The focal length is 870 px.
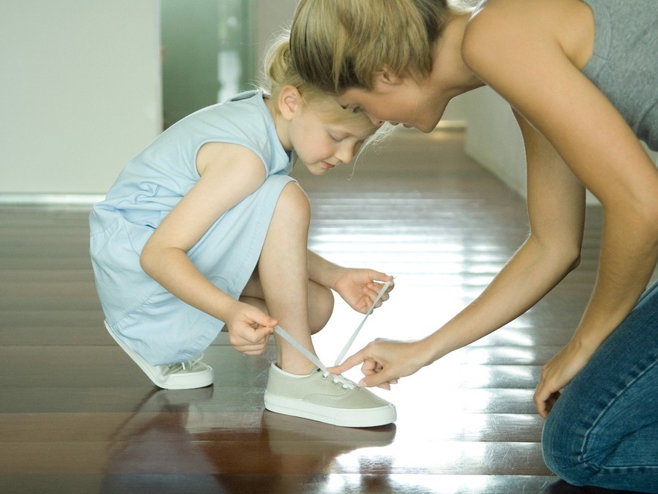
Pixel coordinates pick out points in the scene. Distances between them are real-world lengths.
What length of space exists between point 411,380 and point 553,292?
0.76 meters

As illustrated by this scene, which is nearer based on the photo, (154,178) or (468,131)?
(154,178)

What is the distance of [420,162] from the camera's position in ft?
16.9

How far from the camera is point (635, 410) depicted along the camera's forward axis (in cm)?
102

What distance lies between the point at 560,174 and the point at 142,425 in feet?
2.29

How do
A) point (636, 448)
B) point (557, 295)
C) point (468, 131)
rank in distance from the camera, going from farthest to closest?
point (468, 131)
point (557, 295)
point (636, 448)

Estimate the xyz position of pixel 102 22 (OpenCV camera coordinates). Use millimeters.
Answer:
(-904, -895, 3460)

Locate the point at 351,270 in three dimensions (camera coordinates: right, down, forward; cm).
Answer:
(4, 4, 145)

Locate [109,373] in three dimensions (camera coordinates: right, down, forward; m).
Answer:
(-0.38, 0.22, 1.50)

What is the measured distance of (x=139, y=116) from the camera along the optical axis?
139 inches

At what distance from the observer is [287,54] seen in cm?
139

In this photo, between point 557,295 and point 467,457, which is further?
point 557,295

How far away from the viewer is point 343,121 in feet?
4.32

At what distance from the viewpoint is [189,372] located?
1.45 metres

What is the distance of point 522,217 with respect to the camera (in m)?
3.31

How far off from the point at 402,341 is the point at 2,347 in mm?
808

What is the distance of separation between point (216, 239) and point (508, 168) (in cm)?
313

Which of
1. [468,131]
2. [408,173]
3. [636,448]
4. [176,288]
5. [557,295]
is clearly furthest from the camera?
[468,131]

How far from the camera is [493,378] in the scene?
1515mm

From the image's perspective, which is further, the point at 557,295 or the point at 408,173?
the point at 408,173

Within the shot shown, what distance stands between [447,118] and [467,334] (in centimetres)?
708

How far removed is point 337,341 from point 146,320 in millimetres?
485

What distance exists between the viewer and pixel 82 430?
1.25m
